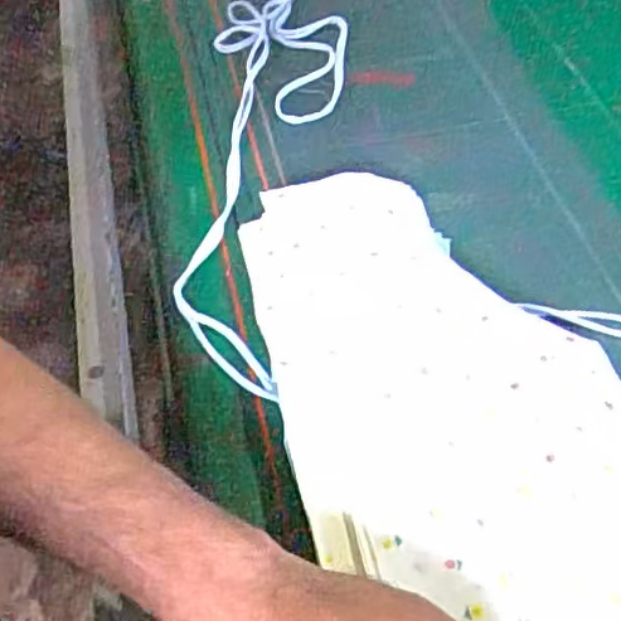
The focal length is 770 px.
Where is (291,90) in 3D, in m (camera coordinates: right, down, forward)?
(-0.019, -0.220, 0.759)

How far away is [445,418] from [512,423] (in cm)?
4.0

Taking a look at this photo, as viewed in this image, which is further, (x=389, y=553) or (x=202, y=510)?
(x=389, y=553)

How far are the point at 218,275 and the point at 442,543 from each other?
1.169ft

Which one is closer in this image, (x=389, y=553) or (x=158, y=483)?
(x=158, y=483)

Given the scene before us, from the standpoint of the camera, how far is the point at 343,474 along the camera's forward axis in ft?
1.504

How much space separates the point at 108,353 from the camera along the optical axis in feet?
1.839

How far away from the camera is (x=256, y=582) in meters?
0.362

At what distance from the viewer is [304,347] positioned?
0.506 m

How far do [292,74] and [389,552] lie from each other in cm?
52.8

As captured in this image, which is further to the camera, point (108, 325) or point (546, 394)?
point (108, 325)

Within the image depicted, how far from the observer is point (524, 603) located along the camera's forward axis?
0.406 metres

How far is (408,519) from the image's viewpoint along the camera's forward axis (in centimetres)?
43.6

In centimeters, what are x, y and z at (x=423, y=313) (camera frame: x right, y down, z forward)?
(7.6, 0.2, 51.4)

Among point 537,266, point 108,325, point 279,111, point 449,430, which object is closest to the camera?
point 449,430

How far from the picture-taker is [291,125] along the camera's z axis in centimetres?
73.9

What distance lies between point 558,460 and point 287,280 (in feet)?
0.702

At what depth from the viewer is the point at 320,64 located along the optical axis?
31.35 inches

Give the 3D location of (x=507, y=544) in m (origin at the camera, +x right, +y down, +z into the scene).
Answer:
(0.107, 0.128, 0.427)

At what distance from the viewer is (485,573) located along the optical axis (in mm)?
418

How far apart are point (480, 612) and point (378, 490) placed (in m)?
0.084

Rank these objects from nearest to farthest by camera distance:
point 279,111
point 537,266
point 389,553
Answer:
point 389,553 → point 537,266 → point 279,111

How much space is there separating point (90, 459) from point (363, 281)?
0.238 metres
